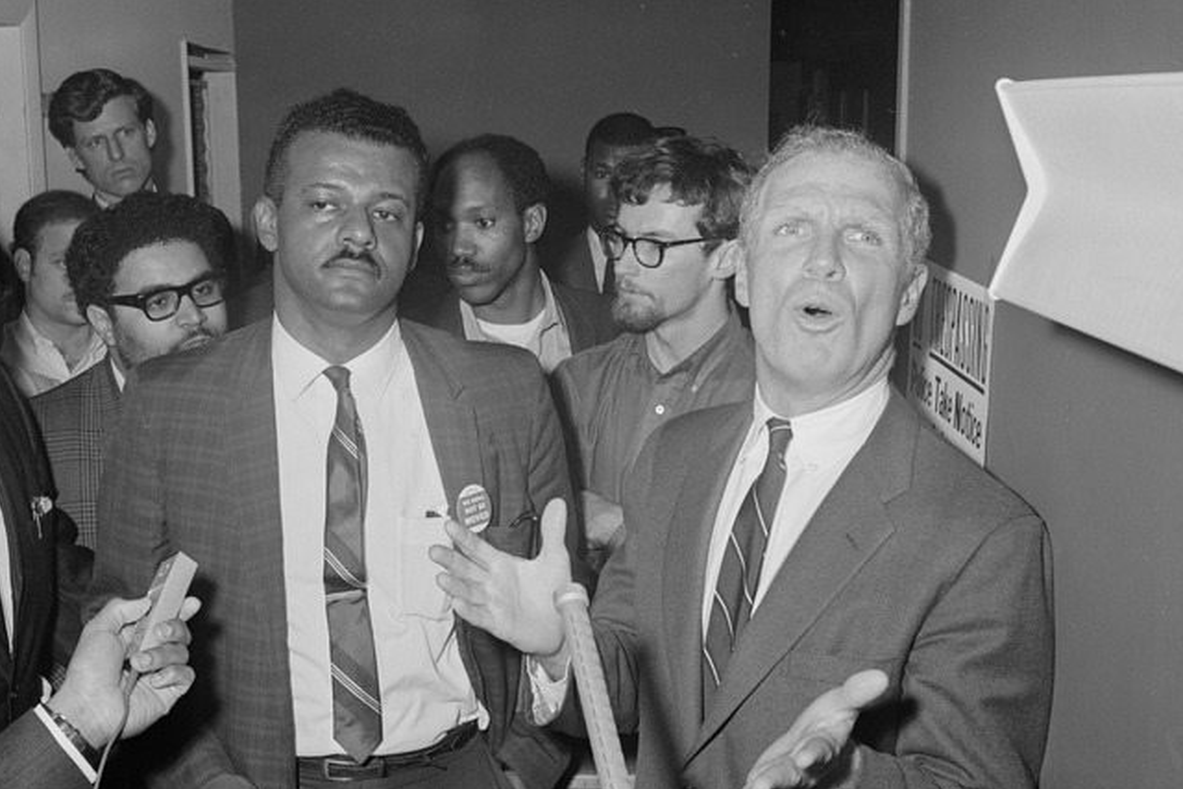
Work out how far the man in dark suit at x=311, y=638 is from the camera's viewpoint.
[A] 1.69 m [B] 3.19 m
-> [A]
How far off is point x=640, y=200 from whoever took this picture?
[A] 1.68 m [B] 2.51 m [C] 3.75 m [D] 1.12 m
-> [A]
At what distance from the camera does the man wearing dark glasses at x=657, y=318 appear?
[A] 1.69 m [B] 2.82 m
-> [A]
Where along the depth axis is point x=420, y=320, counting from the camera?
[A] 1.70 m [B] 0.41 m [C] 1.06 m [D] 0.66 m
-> [A]
